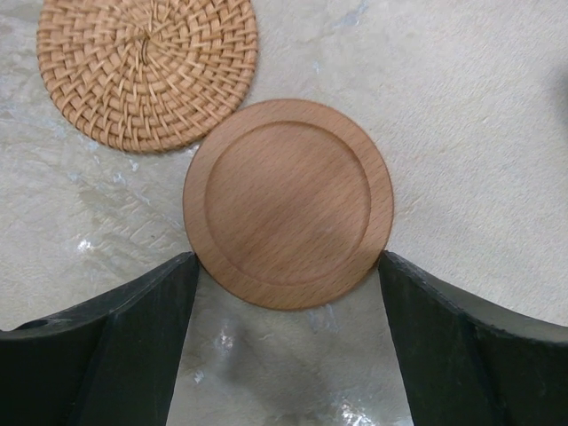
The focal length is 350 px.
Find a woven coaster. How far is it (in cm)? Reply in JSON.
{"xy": [145, 74], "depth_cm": 15.1}
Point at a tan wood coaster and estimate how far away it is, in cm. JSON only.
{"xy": [288, 190], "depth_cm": 14.8}
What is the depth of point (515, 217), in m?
0.155
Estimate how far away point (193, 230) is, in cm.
14.6
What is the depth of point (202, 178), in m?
0.147
